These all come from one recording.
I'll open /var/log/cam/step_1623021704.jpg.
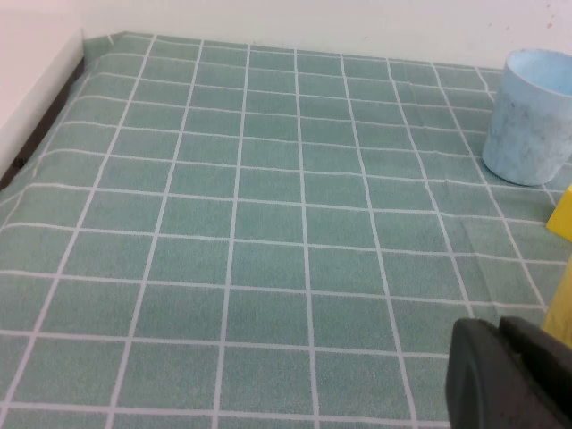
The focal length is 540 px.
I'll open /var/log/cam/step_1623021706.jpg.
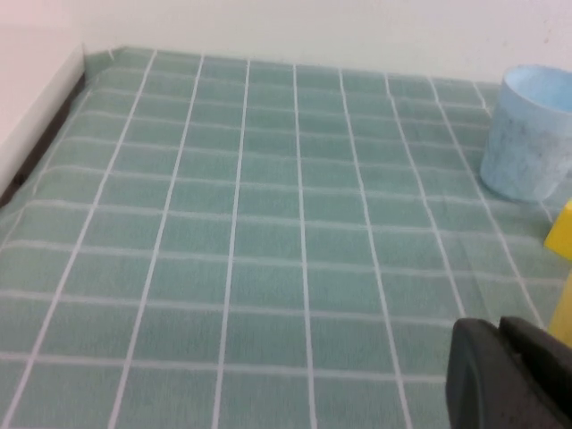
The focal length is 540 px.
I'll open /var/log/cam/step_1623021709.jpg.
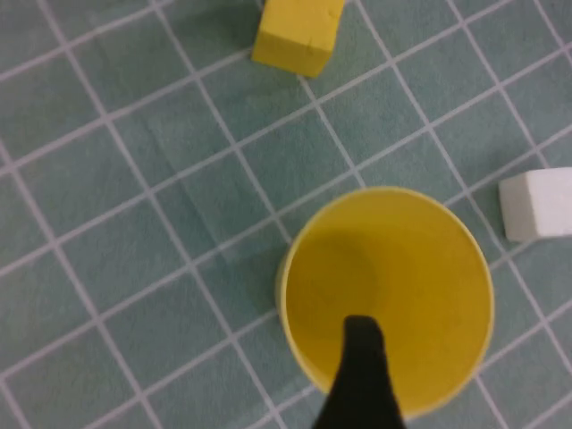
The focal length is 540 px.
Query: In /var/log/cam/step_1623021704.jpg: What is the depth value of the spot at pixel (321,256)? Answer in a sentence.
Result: Measured from the camera, the spot at pixel (321,256) is 341 millimeters away.
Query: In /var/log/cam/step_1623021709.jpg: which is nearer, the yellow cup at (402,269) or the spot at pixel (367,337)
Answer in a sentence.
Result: Of the yellow cup at (402,269) and the spot at pixel (367,337), the lower depth value goes to the spot at pixel (367,337).
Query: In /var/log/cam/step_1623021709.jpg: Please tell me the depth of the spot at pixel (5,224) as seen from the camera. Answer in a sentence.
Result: Looking through the camera, the spot at pixel (5,224) is about 248 millimeters away.
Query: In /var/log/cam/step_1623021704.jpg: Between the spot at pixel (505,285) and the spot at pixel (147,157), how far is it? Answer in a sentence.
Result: Measured in 3D, the distance from the spot at pixel (147,157) to the spot at pixel (505,285) is 260 millimeters.
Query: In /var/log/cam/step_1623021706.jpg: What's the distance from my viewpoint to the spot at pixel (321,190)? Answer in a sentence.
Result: The spot at pixel (321,190) is at a depth of 411 millimeters.
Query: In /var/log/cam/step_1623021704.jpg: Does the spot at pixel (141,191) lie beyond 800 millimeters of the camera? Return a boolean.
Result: False
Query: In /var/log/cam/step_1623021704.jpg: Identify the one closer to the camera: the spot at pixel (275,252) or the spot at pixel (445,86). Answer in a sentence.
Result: Checking the spot at pixel (275,252) against the spot at pixel (445,86), the one with less depth is the spot at pixel (275,252).
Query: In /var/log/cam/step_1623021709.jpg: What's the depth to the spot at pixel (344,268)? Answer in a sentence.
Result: The camera is separated from the spot at pixel (344,268) by 269 millimeters.
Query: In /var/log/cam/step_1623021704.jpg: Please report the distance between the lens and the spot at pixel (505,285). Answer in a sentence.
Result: Seen from the camera, the spot at pixel (505,285) lies at a depth of 340 millimeters.
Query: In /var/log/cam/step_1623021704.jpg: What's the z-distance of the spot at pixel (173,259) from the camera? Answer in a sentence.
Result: As far as I can tell, the spot at pixel (173,259) is 324 millimeters from the camera.
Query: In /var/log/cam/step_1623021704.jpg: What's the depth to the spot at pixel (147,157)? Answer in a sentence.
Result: Relative to the camera, the spot at pixel (147,157) sits at a depth of 399 millimeters.
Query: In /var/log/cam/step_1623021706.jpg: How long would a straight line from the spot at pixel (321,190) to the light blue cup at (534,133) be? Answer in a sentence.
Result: The spot at pixel (321,190) and the light blue cup at (534,133) are 154 millimeters apart.
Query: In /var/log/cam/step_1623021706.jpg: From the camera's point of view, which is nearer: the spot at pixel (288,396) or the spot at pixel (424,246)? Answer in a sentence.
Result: Out of the spot at pixel (288,396) and the spot at pixel (424,246), closest to the camera is the spot at pixel (288,396).
